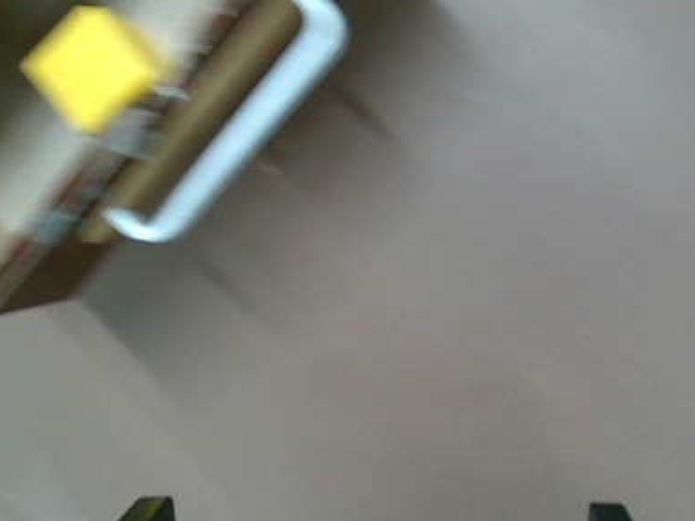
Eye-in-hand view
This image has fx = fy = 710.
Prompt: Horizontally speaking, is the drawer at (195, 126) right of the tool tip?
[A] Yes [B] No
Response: B

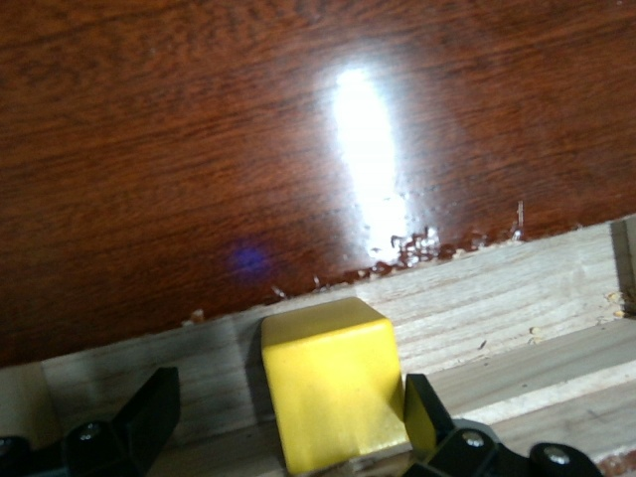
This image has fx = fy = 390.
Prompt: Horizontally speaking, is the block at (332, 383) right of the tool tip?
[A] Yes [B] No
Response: A

